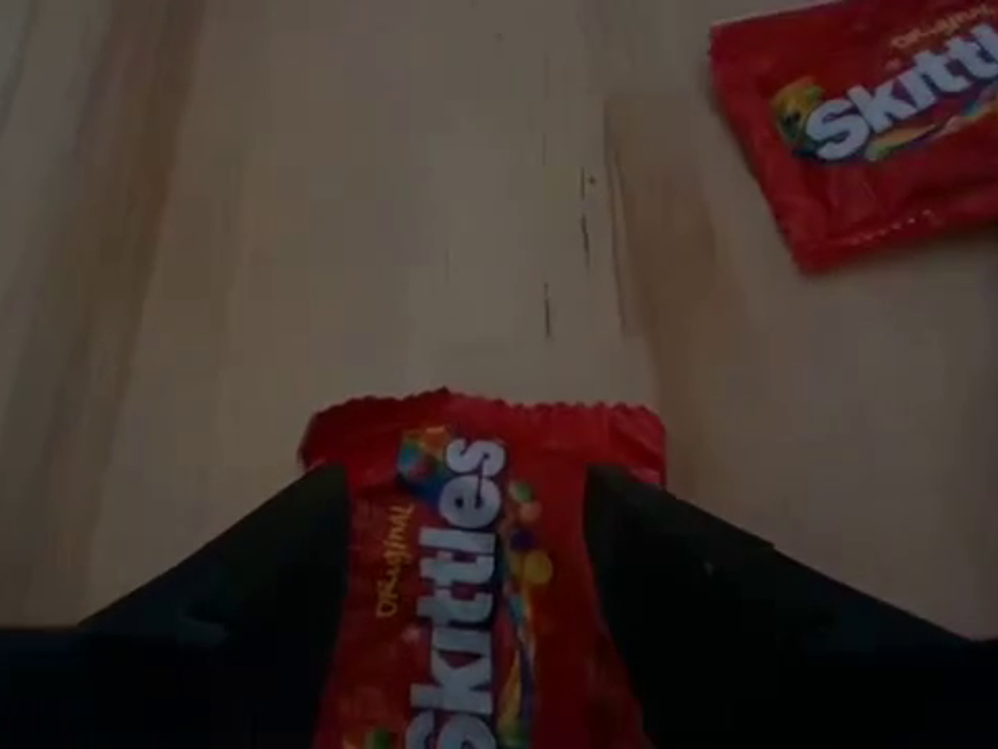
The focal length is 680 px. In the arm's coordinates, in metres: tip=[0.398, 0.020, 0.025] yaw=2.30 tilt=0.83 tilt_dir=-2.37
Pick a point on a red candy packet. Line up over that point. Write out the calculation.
Red candy packet: pixel (477, 664)
Spot straight below the gripper: (475, 515)
Error right in the image ≈ 0.000 m
Error up in the image ≈ -0.024 m
Image right, in the arm's axes = (cos(yaw), sin(yaw)) = (cos(2.30), sin(2.30)) = (-0.666, 0.746)
Image up, in the arm's axes = (-sin(yaw), cos(yaw)) = (-0.746, -0.666)
Move = error right · image right + error up · image up = 0.000 · (-0.666, 0.746) + (-0.024) · (-0.746, -0.666) = (0.018, 0.016) m
New position = tip + move = (0.398, 0.020) + (0.018, 0.016) = (0.416, 0.036) m
Distance to move = √(0.018² + 0.016²) = 0.024 m
Lined up to begin with (within 0.02 m)? 0.024 ≥ 0.02, so no
